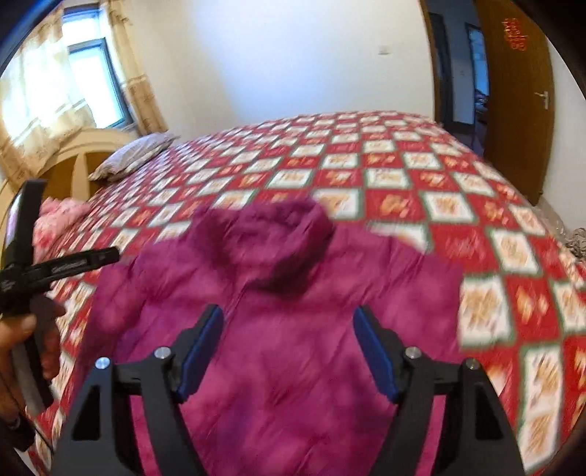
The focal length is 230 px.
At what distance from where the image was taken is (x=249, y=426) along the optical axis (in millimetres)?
126

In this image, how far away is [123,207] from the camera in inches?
24.01

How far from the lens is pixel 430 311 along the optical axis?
0.14 m

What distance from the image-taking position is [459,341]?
149mm

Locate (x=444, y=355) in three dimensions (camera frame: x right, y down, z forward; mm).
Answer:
(114, 76, 119)

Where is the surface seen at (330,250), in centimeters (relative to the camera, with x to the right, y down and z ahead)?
(4.8, 0.1, 24.1)

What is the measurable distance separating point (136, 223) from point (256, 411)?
546 mm

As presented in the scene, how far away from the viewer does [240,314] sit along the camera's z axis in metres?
0.22

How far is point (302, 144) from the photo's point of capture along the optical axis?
0.63 m

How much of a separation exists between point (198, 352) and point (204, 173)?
64.0 centimetres

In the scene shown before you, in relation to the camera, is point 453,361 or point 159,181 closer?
point 453,361

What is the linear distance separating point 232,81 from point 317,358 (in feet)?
7.42

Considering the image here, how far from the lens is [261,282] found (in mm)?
230

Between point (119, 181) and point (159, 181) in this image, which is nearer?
point (159, 181)

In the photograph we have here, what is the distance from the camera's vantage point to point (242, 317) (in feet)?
0.71

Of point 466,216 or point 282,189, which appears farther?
point 282,189

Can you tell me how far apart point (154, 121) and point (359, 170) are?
1873 mm
